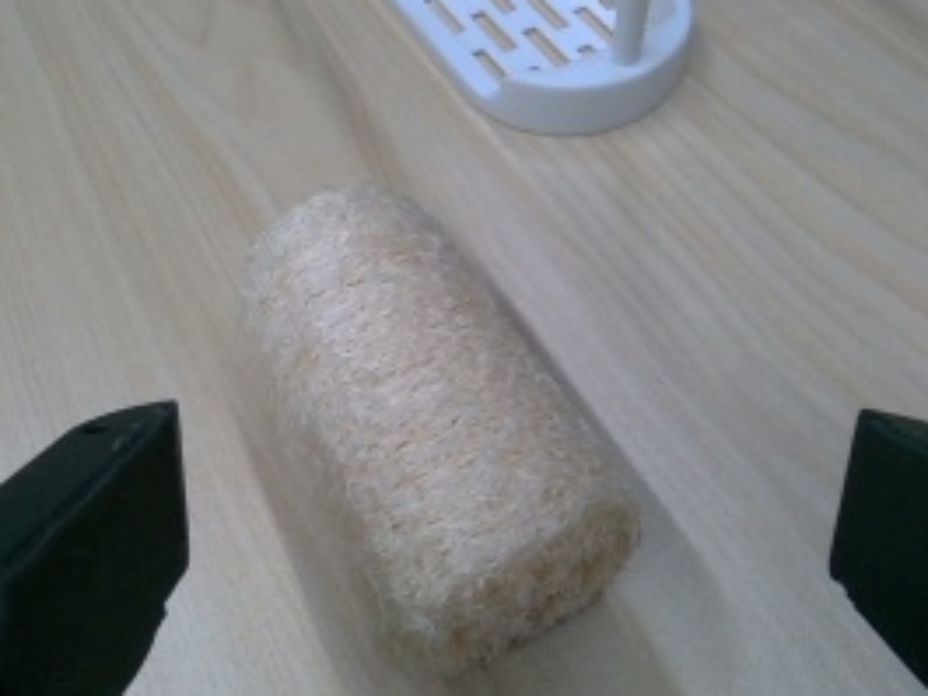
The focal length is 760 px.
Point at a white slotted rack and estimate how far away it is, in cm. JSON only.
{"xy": [530, 43], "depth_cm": 22.6}
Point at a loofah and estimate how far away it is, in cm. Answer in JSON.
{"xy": [439, 442], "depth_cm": 11.4}
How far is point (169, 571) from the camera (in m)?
0.08
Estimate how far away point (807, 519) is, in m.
0.15
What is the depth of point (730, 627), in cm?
14.3
